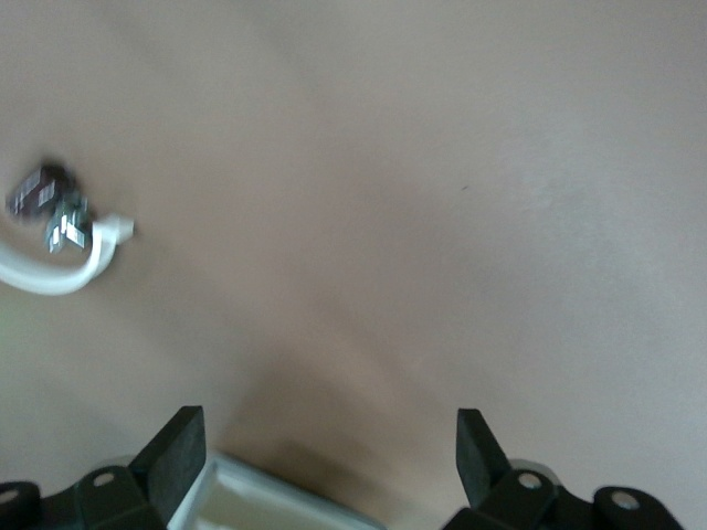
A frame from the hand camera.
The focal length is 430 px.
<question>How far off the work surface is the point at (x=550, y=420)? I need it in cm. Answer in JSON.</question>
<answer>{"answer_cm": 0.0}</answer>
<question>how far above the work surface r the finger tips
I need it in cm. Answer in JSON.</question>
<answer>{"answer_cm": 23.6}</answer>
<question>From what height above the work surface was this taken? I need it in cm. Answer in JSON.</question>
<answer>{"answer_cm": 34.5}</answer>
